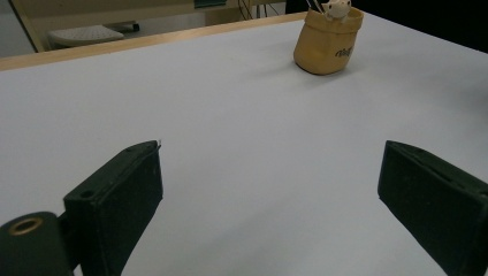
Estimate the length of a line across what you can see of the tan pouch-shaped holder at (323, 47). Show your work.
Real size ~ 7.3 cm
Edge pixels: (302, 30), (352, 47)
Size in the image = sqrt((352 - 302)**2 + (47 - 30)**2) = 53 px
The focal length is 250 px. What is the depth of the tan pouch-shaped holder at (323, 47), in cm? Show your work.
Distance = focal length * real size / size in the image = 250 * 7.3 / 53 = 34.4 cm
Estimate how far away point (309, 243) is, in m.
0.173
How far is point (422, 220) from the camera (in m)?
0.080
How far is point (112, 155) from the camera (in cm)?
22.0
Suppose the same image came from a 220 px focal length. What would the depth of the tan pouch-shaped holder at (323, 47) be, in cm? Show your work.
Distance = focal length * real size / size in the image = 220 * 7.3 / 53 = 30.3 cm
